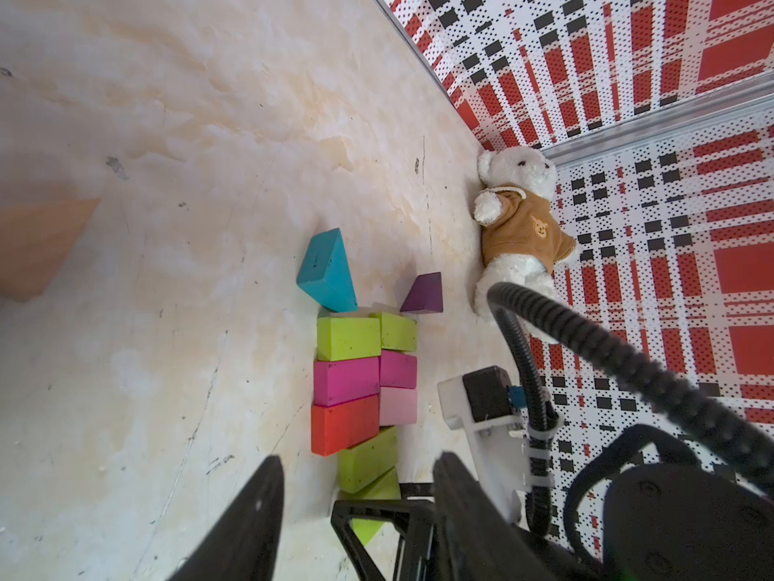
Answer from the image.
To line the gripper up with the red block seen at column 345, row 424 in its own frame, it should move 1 cm left and 10 cm down.
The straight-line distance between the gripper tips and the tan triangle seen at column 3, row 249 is 13 cm.
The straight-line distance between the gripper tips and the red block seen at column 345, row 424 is 15 cm.
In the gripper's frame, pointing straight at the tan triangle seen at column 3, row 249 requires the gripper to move up.
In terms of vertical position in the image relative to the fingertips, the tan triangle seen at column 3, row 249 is further up.
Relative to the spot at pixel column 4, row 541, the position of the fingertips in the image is higher.
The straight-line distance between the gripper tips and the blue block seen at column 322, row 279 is 14 cm.
